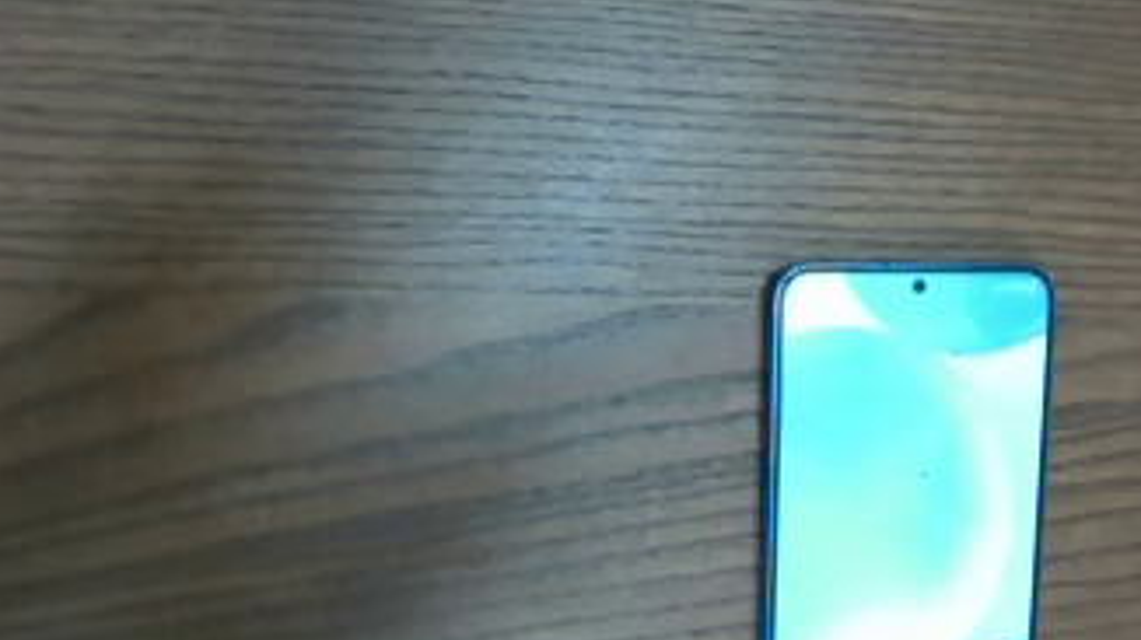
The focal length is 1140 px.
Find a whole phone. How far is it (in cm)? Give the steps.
Pixel: (904, 561)
Endpoints: (768, 559), (1038, 565)
Apparent size = √((1038 − 768)² + (565 − 559)²) = 270 px
Real size ≈ 7.4 cm
Depth = focal length × real size / apparent size = 1140 × 7.4 / 270 = 31.2 cm
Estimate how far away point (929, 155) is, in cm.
29.0
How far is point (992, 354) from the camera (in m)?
0.290
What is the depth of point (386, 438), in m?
0.276
